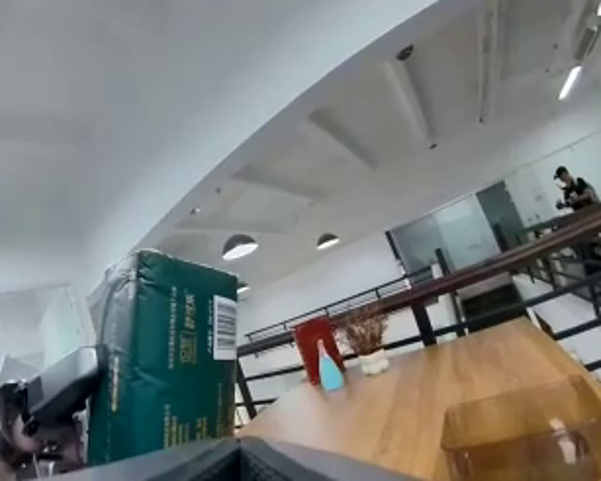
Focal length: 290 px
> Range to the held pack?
Around 0.16 meters
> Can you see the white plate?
No
